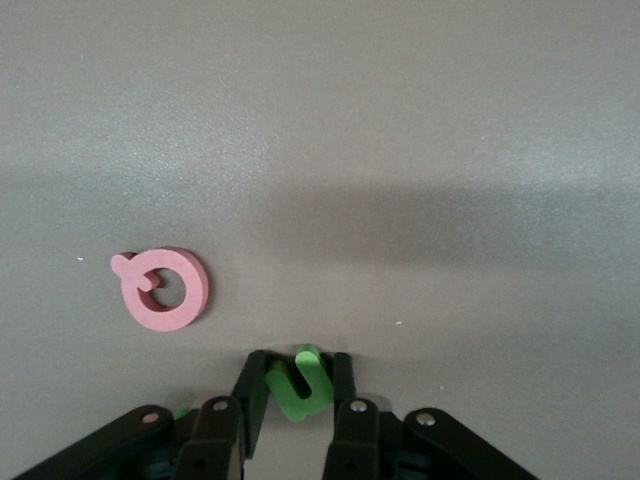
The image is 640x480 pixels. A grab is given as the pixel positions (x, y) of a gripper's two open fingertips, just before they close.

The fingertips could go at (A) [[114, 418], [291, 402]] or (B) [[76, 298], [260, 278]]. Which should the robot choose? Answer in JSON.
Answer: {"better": "B", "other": "misses"}

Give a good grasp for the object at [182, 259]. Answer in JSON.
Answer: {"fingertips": [[126, 217], [202, 345]]}

